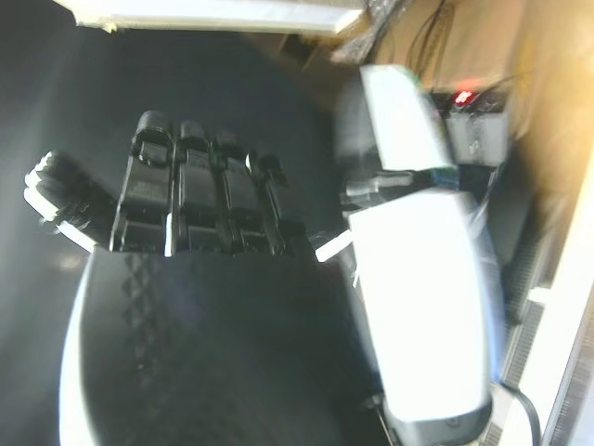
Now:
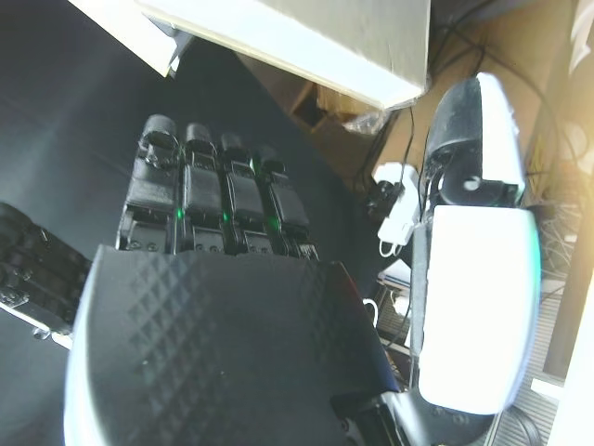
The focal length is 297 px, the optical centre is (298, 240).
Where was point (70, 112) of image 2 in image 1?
[57, 81]
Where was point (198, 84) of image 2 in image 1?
[172, 32]
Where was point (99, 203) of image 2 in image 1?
[102, 163]
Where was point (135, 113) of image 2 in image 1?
[118, 72]
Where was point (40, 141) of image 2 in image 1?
[38, 113]
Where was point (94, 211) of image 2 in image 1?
[99, 171]
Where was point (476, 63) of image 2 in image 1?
out of view
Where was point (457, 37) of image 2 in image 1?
out of view
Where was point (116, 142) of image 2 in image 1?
[105, 103]
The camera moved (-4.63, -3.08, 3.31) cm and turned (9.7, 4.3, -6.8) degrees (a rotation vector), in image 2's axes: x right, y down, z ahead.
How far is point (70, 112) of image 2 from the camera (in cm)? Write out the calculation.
Match in image 1: (57, 81)
Lens distortion: too large to triangulate
Depth by eye ≈ 40.2 cm
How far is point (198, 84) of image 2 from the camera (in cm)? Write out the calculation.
Match in image 1: (172, 32)
Lens distortion: too large to triangulate
Depth by eye ≈ 50.9 cm
